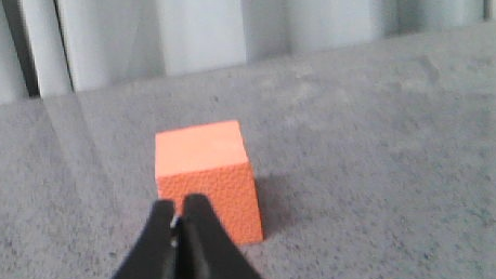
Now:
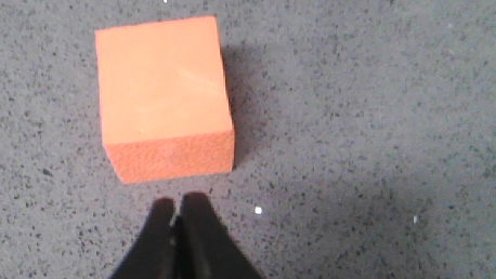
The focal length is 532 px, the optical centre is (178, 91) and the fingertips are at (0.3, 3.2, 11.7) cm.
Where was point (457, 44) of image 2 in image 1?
[443, 160]
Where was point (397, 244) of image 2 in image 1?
[412, 272]
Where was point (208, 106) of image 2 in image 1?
[231, 153]
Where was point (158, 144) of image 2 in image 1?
[195, 180]
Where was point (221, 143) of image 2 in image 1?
[244, 182]
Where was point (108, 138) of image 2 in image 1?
[159, 173]
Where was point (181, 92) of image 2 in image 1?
[213, 150]
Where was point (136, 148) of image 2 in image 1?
[180, 184]
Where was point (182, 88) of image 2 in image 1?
[214, 148]
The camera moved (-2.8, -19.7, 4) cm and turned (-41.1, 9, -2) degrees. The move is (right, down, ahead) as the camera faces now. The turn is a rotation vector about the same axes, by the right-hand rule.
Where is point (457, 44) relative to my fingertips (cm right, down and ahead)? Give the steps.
Match in image 1: (443, 160)
Lens distortion: small
Without the rotation = (443, 160) rotated by (41.1, -9, 2) degrees = (384, -245)
Shift in y = -245 - 44 = -289 px
Pixels from centre = -245 - 91 = -336 px
Depth = (focal length · move down - pixels from centre · move ahead) / shift = (532 · (-19.7) - (-336) · 4) / (-289) = (-10480.4 - (-1344)) / (-289) = -9136.4 / (-289) = 31.6 cm
Right of the camera ≈ 16.4 cm
Down from the camera ≈ -2.7 cm
Offset = (right, down, depth) - fingertips = (16.4, -2.7, 31.6) - (0.3, 3.2, 11.7) = (16.1, -5.9, 19.9) cm
Between the fingers? no
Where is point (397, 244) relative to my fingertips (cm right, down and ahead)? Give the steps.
Match in image 1: (412, 272)
Lens distortion: small
Without the rotation = (412, 272) rotated by (41.1, -9, 2) degrees = (319, -120)
Shift in y = -120 - 244 = -364 px
Pixels from centre = -120 - 91 = -211 px
Depth = (focal length · move down - pixels from centre · move ahead) / shift = (532 · (-19.7) - (-211) · 4) / (-364) = (-10480.4 - (-844)) / (-364) = -9636.4 / (-364) = 26.5 cm
Right of the camera = (x - centre x) · depth / focal length = (397 - 178) · 26.5 / 532 = 10.9 cm
Down from the camera = (y - centre y) · depth / focal length = (244 - 91) · 26.5 / 532 = 7.6 cm
Offset = (right, down, depth) - fingertips = (10.9, 7.6, 26.5) - (0.3, 3.2, 11.7) = (10.6, 4.4, 14.8) cm
Between the fingers? no
